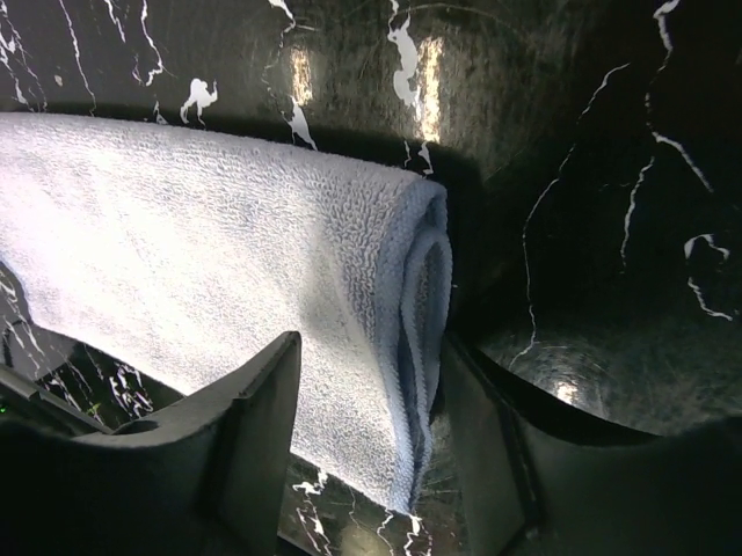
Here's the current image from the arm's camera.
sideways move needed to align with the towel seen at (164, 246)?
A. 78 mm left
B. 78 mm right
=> A
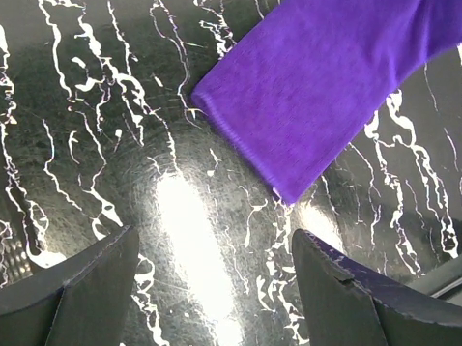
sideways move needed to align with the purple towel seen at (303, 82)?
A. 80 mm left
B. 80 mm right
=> B
